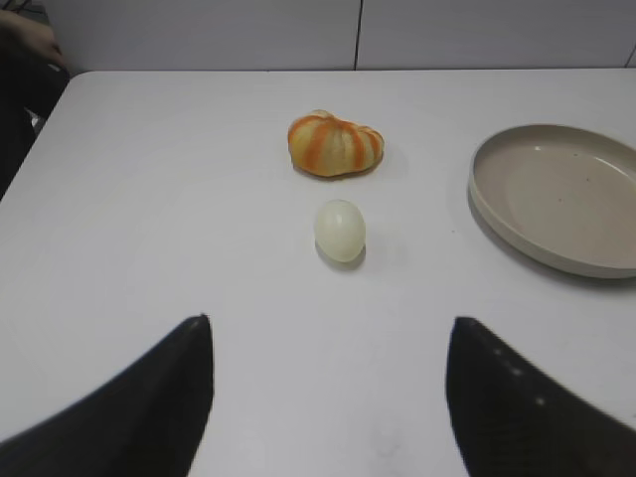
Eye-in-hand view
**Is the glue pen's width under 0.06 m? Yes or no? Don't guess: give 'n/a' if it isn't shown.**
n/a

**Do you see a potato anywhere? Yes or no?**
No.

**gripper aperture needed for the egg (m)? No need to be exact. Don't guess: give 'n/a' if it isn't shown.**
0.05 m wide.

